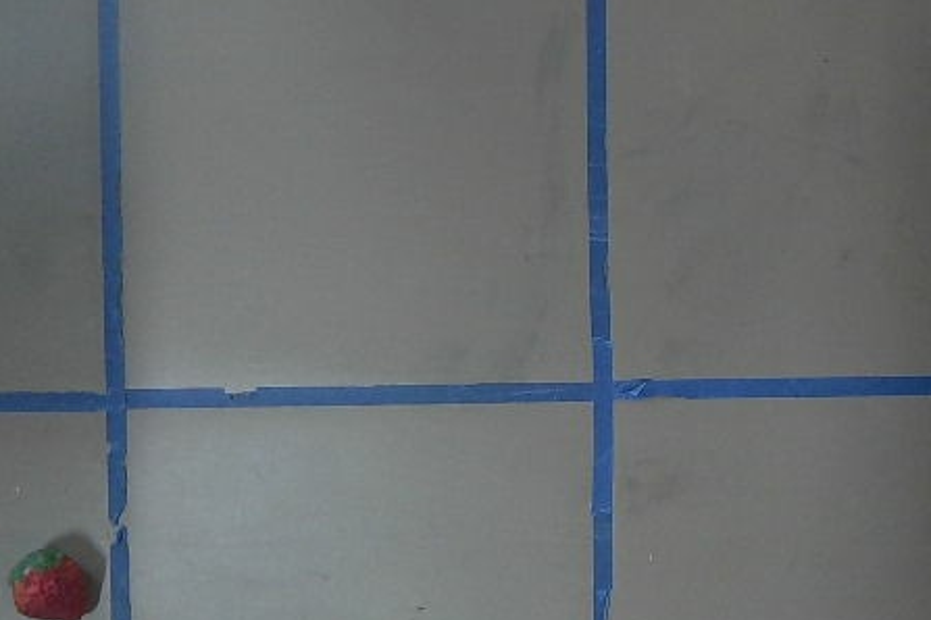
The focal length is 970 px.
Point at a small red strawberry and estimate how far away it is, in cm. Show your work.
Location: (53, 589)
Edge pixels: (52, 550), (52, 618)
Span in pixels = 618 − 550 = 68 px
Real span ≈ 3.3 cm
Distance from the camera = focal length × real span / span in pixels = 970 × 3.3 / 68 = 47.1 cm
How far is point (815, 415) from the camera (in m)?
0.493
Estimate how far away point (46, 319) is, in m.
0.483
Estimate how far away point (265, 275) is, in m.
0.485
